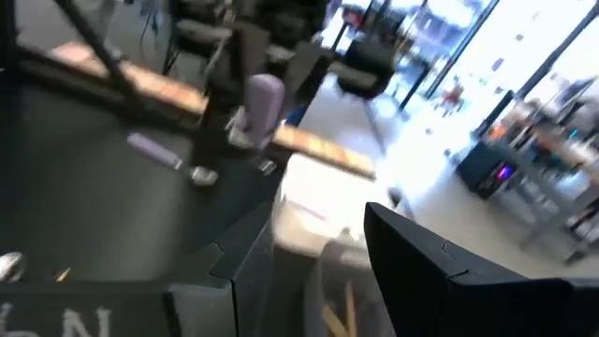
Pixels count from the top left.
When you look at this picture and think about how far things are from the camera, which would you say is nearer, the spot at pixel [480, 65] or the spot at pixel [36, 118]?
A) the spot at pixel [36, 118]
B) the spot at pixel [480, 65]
A
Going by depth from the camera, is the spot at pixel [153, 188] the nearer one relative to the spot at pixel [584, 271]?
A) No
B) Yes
B
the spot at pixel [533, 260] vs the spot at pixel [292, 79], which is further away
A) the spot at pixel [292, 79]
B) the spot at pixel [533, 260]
B
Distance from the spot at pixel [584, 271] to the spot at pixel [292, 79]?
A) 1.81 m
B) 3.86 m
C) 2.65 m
B
